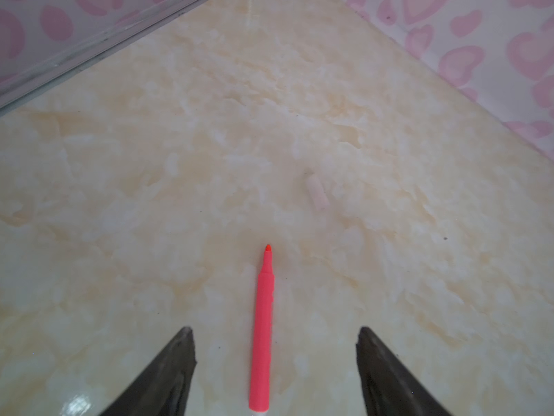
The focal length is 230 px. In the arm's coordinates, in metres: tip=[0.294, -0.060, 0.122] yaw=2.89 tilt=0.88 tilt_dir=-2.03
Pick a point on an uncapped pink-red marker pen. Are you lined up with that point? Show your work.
Uncapped pink-red marker pen: at (261, 335)
Spot straight below the gripper: (238, 326)
Gap right in the picture ≈ 0.018 m
Gap up in the picture ≈ -0.006 m
Picture right, in the arm's axes = (cos(yaw), sin(yaw)) = (cos(2.89), sin(2.89)) = (-0.969, 0.249)
Picture up, in the arm's axes = (-sin(yaw), cos(yaw)) = (-0.249, -0.969)
Move = gap right · picture right + gap up · picture up = 0.018 · (-0.969, 0.249) + (-0.006) · (-0.249, -0.969) = (-0.016, 0.010) m
Goal = tip + move = (0.294, -0.060) + (-0.016, 0.010) = (0.278, -0.050) m
Length of the move = √((-0.016)² + 0.010²) = 0.019 m
Lined up (within 0.02 m)? 0.019 < 0.02, so yes
